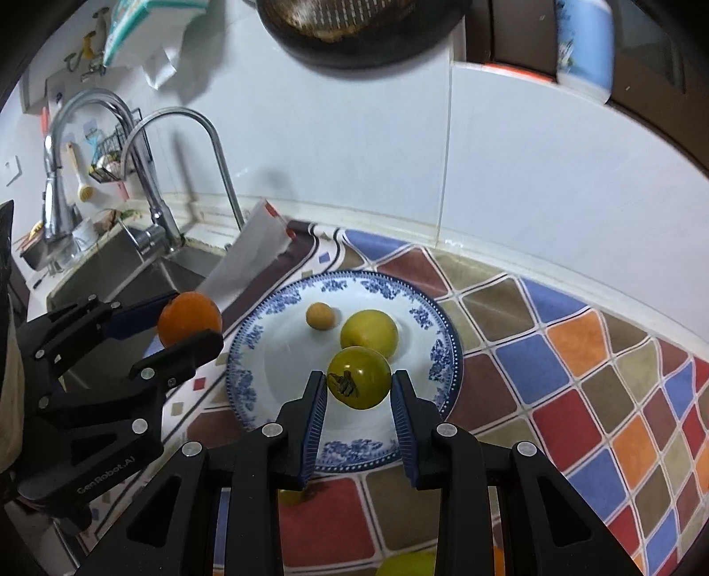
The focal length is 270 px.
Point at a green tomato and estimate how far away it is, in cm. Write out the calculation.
Position in the image: (360, 383)
Endpoints: (349, 406), (369, 348)
Size in pixels = sqrt((369 - 349)**2 + (406 - 348)**2) = 61 px
Physical size ~ 2.9 cm
Distance = focal length * physical size / size in pixels = 270 * 2.9 / 61 = 12.8 cm
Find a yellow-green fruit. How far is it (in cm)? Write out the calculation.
Position in the image: (369, 333)
Endpoints: (343, 325), (399, 338)
Size in pixels = sqrt((399 - 343)**2 + (338 - 325)**2) = 57 px
Physical size ~ 4.9 cm
Distance = focal length * physical size / size in pixels = 270 * 4.9 / 57 = 23.2 cm
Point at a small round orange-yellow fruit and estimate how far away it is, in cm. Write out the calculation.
Position in the image: (320, 316)
Endpoints: (305, 316), (336, 316)
Size in pixels = 336 - 305 = 31 px
Physical size ~ 3.0 cm
Distance = focal length * physical size / size in pixels = 270 * 3.0 / 31 = 26.1 cm
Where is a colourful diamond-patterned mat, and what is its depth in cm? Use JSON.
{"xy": [576, 376], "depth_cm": 21.3}
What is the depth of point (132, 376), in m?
0.088
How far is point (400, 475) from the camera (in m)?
0.177
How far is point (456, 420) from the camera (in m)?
0.204
